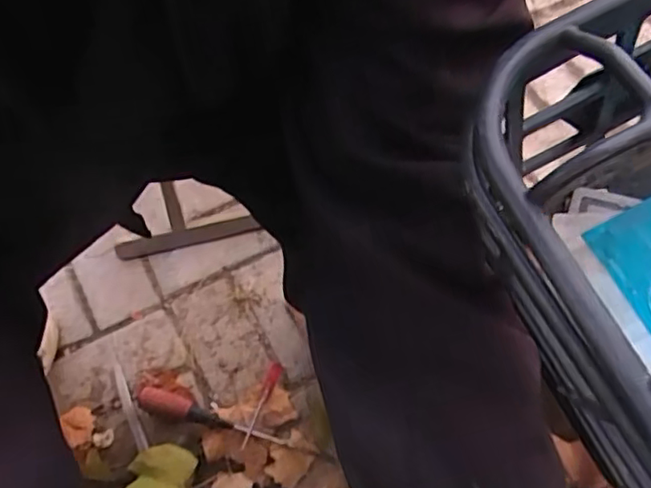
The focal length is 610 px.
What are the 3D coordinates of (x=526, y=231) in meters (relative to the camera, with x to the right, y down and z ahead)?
(0.070, -0.004, 0.212)

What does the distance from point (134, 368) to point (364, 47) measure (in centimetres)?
69.0

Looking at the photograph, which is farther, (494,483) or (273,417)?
(273,417)

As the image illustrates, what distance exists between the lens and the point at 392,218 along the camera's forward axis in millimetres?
295

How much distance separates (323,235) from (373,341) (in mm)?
62

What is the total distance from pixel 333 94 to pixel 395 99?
2.9 cm

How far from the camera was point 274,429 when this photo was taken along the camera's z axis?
81.4cm

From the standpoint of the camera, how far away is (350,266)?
30.6 centimetres

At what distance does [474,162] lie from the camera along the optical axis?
23.2 centimetres

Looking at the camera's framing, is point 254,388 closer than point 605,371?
No

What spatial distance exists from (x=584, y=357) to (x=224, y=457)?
680 millimetres

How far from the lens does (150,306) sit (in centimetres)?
88.8

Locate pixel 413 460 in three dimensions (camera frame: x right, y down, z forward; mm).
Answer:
(41, 99, 279)

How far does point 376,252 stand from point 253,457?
0.577 meters

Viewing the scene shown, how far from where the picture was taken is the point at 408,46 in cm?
27.1

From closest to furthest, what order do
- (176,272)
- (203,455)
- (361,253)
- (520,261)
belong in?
(520,261), (361,253), (203,455), (176,272)

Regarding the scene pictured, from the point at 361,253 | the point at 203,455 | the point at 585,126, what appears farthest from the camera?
the point at 203,455

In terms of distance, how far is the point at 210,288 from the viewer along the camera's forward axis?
2.963 ft

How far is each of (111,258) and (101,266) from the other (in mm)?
19

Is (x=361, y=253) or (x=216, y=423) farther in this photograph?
(x=216, y=423)

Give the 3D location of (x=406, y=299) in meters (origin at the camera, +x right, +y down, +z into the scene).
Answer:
(0.039, 0.027, 0.294)

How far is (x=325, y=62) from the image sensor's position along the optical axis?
0.284m

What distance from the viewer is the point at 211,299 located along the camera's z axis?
0.897m
